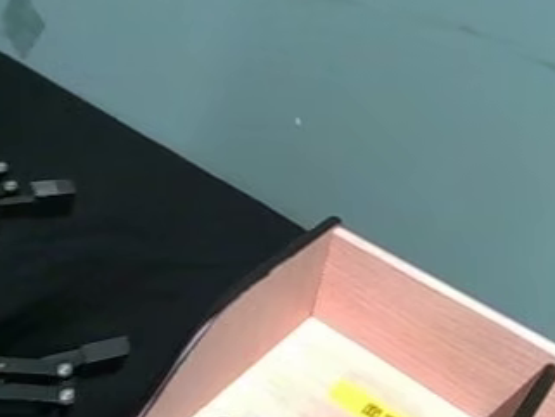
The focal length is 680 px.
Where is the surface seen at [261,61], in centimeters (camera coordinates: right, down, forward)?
(-1.2, -10.6, 51.3)

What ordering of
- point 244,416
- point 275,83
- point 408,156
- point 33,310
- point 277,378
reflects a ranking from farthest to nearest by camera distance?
point 275,83 → point 408,156 → point 33,310 → point 277,378 → point 244,416

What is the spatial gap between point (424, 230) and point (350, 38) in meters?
0.138

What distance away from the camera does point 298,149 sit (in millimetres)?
525

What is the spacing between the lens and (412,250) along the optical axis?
493mm

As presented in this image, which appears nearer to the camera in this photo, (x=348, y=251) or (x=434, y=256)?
(x=348, y=251)

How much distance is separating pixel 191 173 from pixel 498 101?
26.6 cm

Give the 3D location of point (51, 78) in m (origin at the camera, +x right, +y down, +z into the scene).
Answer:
(-0.230, -0.131, 0.692)

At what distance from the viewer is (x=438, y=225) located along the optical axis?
47.2cm

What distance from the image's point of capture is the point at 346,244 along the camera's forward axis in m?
0.304

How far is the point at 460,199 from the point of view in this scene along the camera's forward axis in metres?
0.454

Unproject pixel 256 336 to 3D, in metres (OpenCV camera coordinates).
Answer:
(-0.009, 0.055, 0.291)

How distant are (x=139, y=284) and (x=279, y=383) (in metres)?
0.192

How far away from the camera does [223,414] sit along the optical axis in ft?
0.909

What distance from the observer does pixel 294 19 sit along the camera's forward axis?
48.2 centimetres

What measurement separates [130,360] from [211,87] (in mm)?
245

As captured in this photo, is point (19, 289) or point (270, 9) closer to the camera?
point (19, 289)

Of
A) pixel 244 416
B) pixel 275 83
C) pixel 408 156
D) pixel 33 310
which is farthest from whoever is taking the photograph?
pixel 275 83

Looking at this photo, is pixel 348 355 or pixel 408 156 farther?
pixel 408 156

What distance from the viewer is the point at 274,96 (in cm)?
51.9

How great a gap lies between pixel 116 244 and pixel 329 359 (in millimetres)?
233

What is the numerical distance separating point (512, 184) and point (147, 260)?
0.811 ft

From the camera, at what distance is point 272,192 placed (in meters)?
0.559
